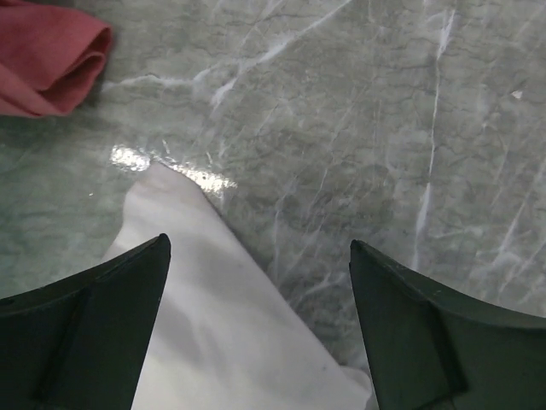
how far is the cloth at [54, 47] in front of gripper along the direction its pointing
around 76 millimetres

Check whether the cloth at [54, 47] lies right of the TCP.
no

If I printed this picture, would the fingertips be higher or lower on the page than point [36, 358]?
higher

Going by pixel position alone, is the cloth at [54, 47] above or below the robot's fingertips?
above

